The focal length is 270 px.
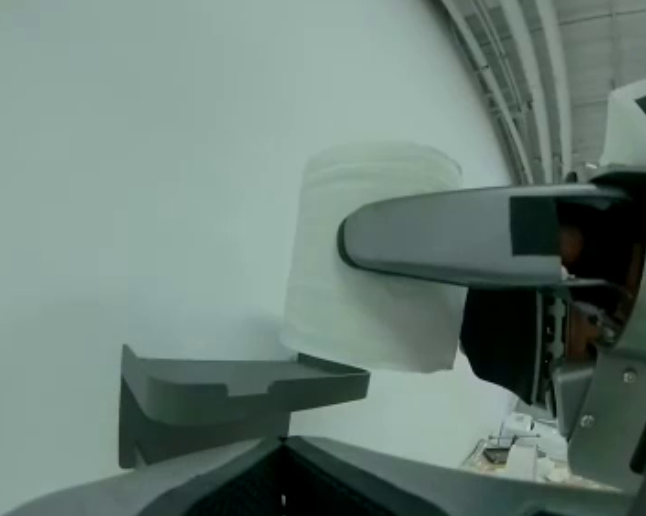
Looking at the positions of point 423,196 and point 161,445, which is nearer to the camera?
point 423,196

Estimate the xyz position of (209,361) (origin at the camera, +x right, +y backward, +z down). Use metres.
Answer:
(-0.090, -0.198, 0.082)

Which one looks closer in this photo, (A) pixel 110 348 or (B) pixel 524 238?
(B) pixel 524 238

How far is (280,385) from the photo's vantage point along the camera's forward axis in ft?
0.45

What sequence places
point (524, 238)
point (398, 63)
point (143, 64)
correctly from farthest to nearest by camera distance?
point (398, 63) > point (143, 64) > point (524, 238)

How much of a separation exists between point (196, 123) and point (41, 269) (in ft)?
0.55

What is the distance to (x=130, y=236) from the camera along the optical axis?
0.17m

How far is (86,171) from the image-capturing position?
0.486ft

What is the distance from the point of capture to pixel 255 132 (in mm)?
261

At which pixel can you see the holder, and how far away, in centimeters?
(220,390), 11.0 centimeters

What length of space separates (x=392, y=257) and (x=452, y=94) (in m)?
1.11

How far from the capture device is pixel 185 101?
0.686 ft

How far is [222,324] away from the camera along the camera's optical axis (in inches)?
8.45

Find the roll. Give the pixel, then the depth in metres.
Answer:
(376, 324), 0.112 metres

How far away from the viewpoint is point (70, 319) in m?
0.13

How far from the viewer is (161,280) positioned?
18.1 cm

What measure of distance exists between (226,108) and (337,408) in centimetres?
35.8

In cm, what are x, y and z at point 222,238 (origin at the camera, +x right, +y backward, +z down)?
(-8.4, -22.4, -1.8)

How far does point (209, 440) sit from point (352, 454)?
170 millimetres
